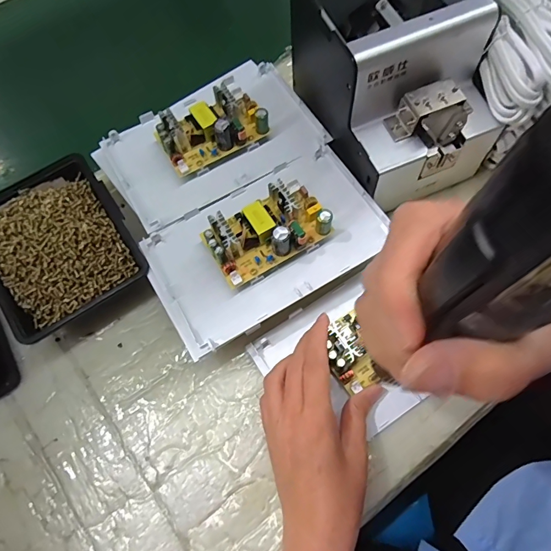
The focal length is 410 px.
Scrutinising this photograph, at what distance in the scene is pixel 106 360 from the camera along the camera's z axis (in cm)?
36.6

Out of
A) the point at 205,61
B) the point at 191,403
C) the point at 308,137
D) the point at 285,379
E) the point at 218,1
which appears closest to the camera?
the point at 285,379

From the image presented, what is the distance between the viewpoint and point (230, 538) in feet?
1.004

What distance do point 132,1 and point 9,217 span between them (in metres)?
1.019

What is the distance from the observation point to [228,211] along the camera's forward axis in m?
0.366

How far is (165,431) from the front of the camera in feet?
1.109

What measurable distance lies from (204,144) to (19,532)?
0.357m

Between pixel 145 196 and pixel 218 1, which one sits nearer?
pixel 145 196

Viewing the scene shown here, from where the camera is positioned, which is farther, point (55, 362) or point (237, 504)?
point (55, 362)

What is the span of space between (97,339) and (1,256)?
0.106 meters

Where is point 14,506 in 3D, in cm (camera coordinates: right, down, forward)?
(-20.9, 18.4, 32.5)

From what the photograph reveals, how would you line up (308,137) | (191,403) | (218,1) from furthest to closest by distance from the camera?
(218,1) > (308,137) > (191,403)

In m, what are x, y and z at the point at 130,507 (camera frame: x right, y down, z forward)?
(-0.114, 0.182, 0.319)

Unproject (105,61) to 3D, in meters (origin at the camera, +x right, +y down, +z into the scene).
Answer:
(-0.502, -0.630, 1.199)

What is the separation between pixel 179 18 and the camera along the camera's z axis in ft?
3.657

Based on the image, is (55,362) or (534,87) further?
(55,362)

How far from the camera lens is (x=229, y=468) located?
32.3cm

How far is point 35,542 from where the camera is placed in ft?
1.027

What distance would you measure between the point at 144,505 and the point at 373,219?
0.984ft

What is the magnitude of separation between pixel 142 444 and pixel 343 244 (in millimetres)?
237

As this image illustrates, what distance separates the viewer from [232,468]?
12.72 inches

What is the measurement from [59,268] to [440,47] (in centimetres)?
36.3

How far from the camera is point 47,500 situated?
1.060 feet
